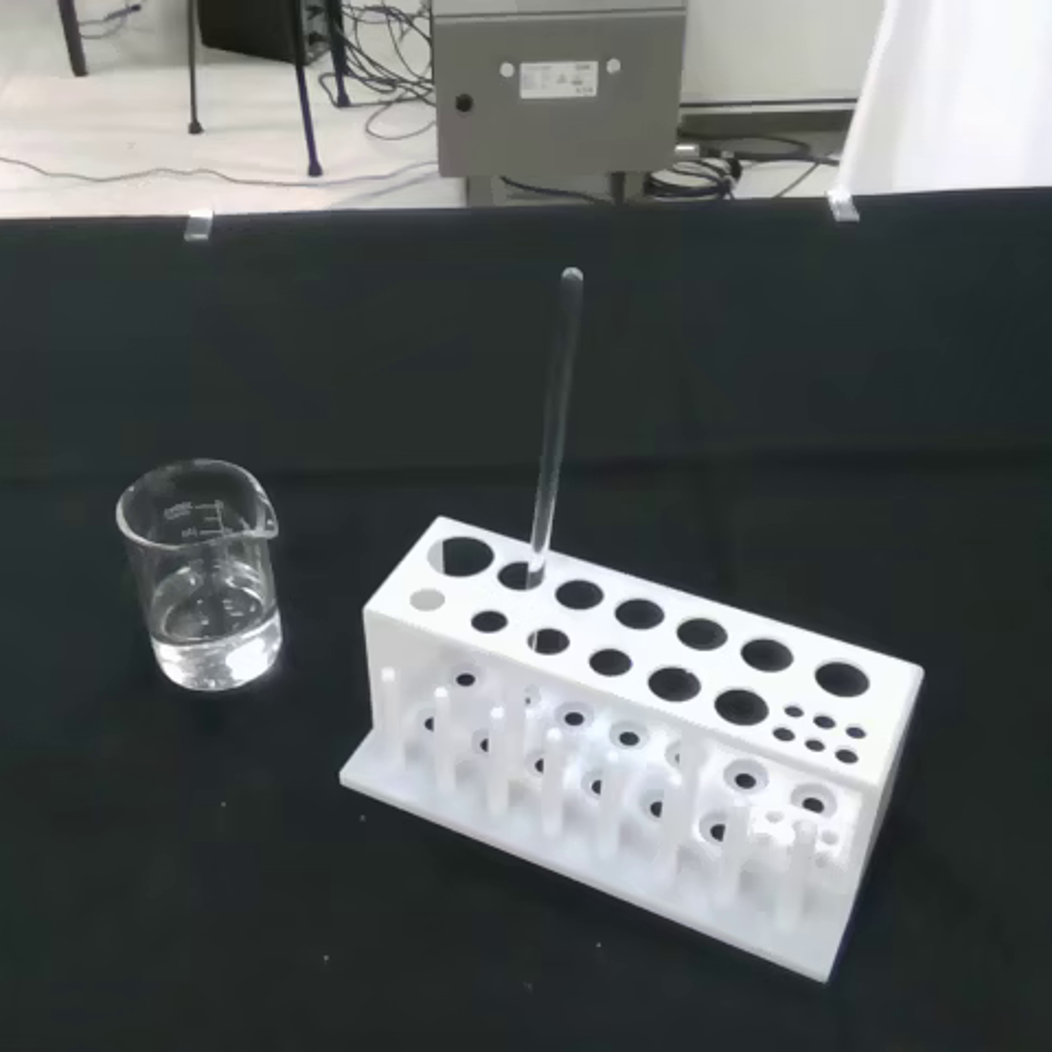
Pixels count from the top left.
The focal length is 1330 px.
| width of the rack in scene | 5.2 inches |
| camera-to-rack distance | 21.7 inches |
| real length of the rack | 9.1 inches |
| straight-line distance the rod near (553, 419) to the rack near (647, 748) | 5.6 inches |
